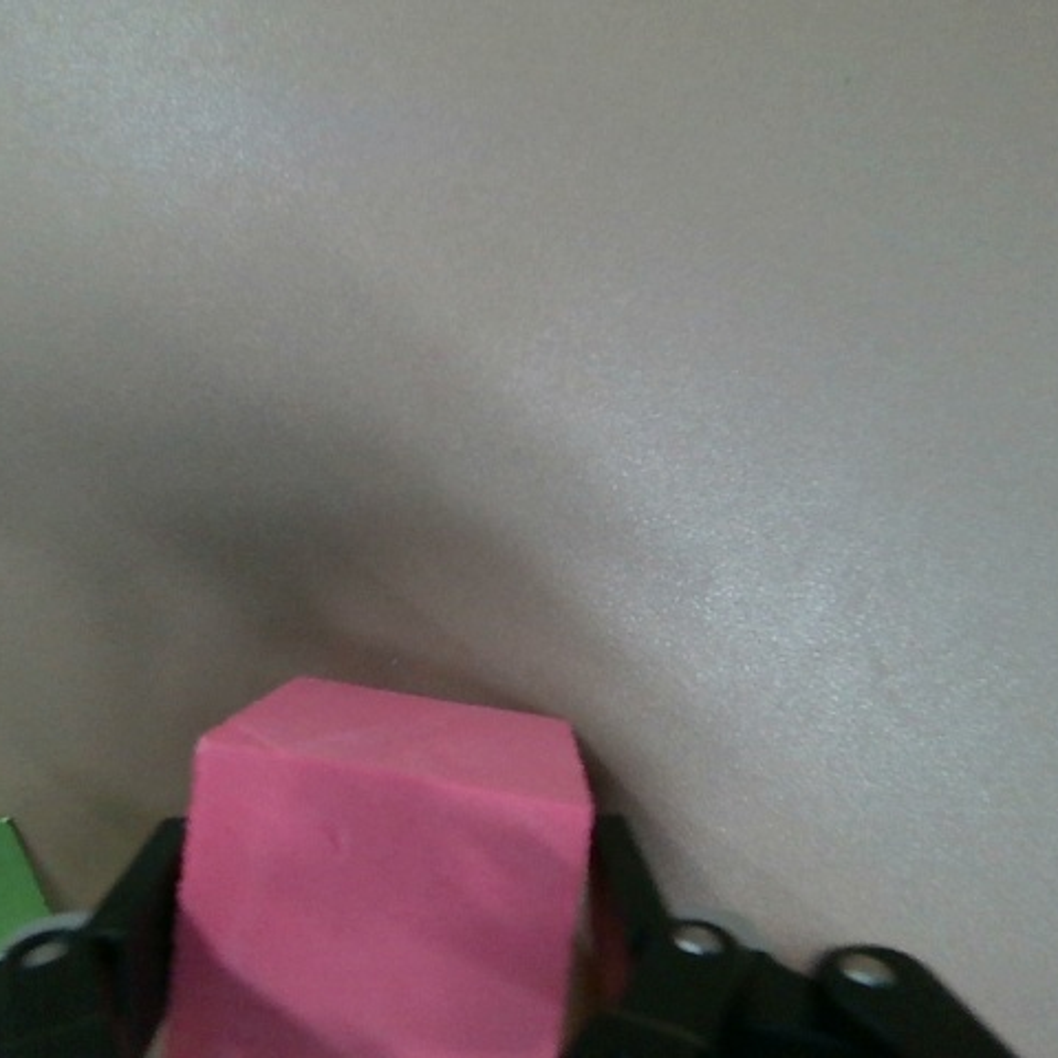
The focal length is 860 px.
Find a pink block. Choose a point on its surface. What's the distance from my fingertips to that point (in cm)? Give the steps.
Where the fingertips would meet: at (396, 843), depth ≈ 16.4 cm
Pink block: at (386, 854), depth ≈ 11.6 cm
Forward = object depth - fingertip depth = 11.6 - 16.4 = -4.8 cm
Right of the fingertips ≈ 0.2 cm
Down from the fingertips ≈ -1.6 cm
Distance = √(forward² + right² + down²) = √((-4.8)² + 0.2² + (-1.6)²) = 5.1 cm
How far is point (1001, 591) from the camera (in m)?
0.166
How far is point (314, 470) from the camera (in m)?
0.180
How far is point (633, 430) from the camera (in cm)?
17.3
